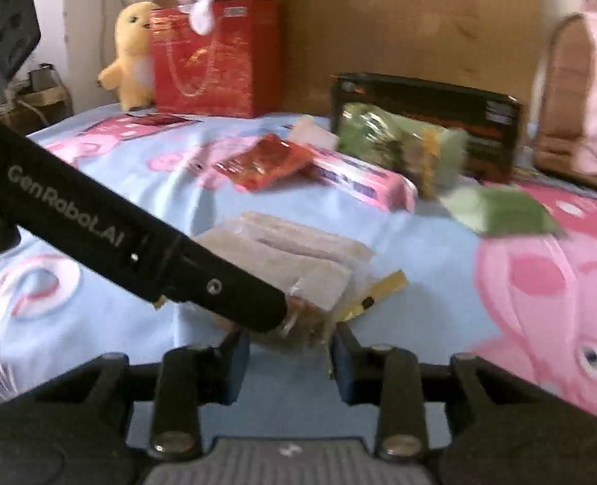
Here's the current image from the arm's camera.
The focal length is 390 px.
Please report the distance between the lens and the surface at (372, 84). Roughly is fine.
~36 centimetres
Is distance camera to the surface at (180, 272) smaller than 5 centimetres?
no
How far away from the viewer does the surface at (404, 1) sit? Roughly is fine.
~48 centimetres
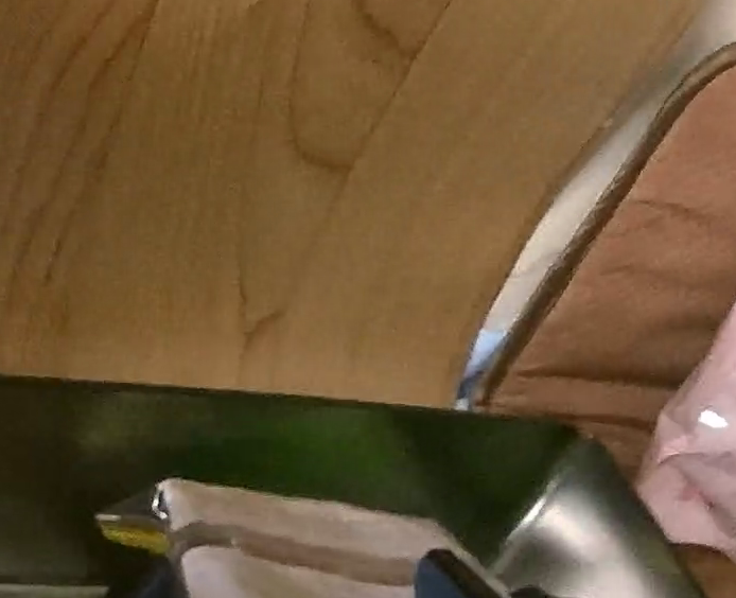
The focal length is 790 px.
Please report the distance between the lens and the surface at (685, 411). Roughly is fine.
~34 centimetres
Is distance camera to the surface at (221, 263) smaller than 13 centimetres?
no
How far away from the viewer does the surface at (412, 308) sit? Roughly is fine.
~35 centimetres
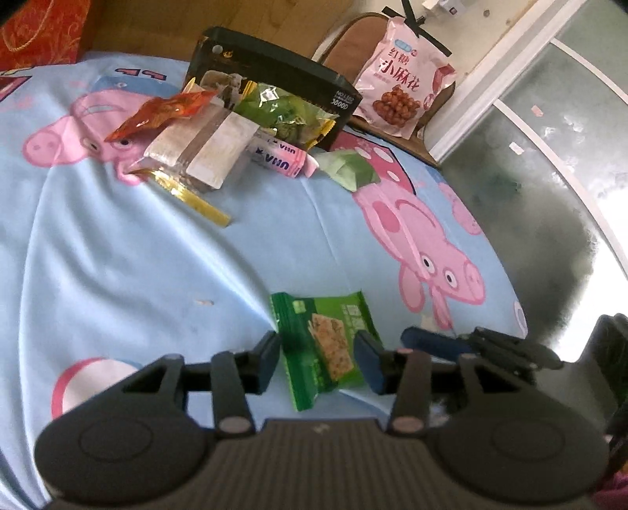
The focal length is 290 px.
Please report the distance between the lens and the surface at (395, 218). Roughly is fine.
~34 centimetres
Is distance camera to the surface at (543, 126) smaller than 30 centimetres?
no
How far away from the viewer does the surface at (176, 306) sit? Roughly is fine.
~15 centimetres
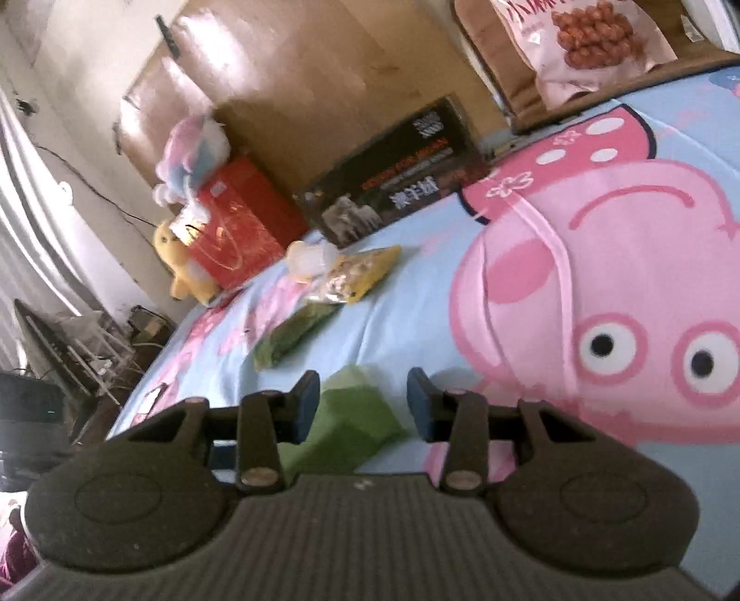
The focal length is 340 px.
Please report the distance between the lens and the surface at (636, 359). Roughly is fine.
~9 centimetres
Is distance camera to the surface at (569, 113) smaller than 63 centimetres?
yes
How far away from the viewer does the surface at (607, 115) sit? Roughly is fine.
~23 centimetres
